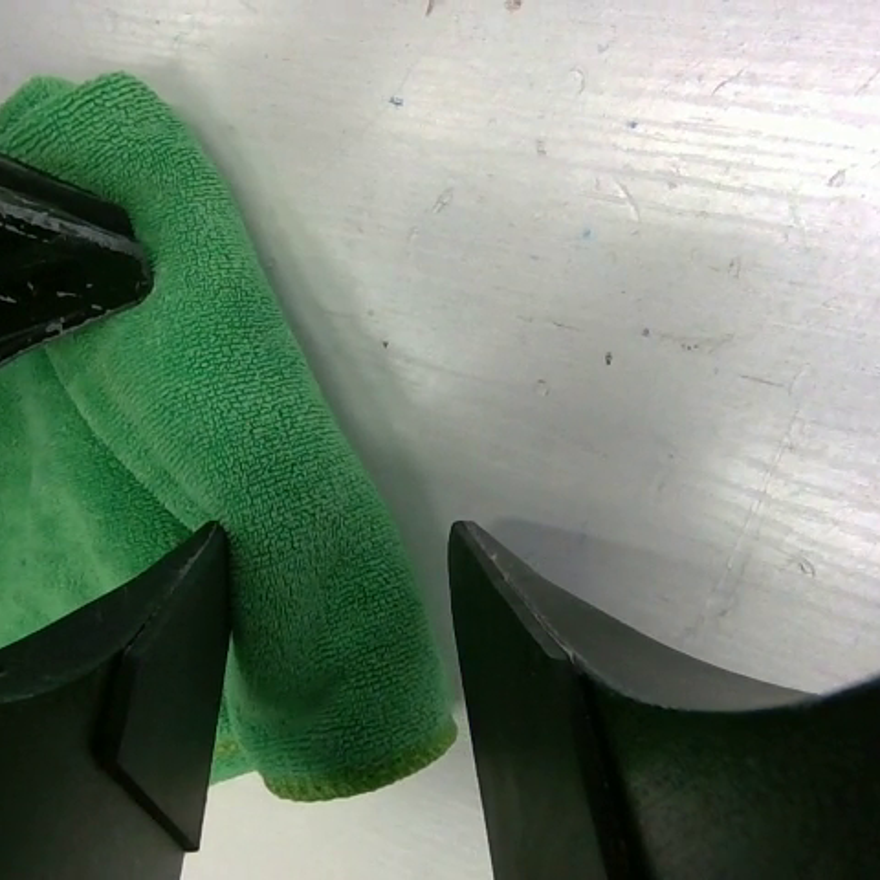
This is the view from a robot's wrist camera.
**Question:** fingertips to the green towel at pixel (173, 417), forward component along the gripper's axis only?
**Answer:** 1.6 cm.

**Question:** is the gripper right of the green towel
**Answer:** Yes.

